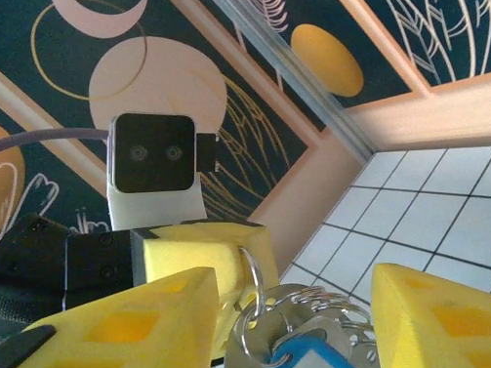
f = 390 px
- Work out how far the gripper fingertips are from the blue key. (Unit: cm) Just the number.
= 3.3
